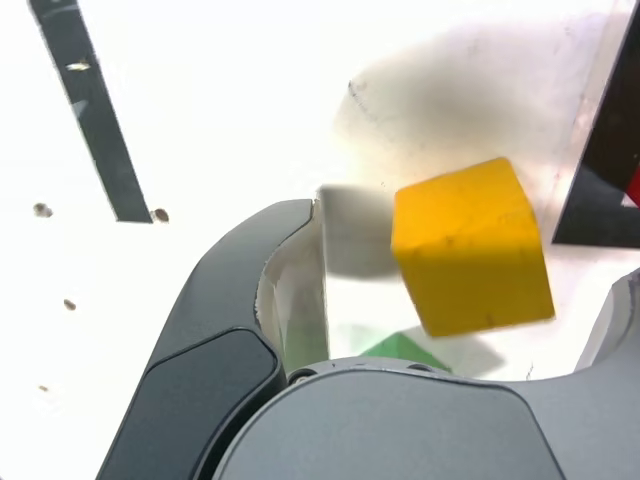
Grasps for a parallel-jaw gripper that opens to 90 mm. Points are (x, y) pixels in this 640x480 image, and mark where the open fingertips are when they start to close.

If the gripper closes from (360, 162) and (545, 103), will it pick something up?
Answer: No

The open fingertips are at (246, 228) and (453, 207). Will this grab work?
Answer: No

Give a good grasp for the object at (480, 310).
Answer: [[379, 252], [562, 209]]

